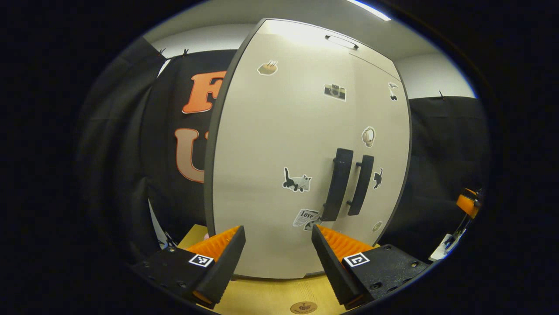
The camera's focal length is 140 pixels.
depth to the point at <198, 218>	631 millimeters
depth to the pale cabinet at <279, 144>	223 millimeters
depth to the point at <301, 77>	214 millimeters
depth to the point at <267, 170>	225 millimeters
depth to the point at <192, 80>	576 millimeters
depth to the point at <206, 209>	221 millimeters
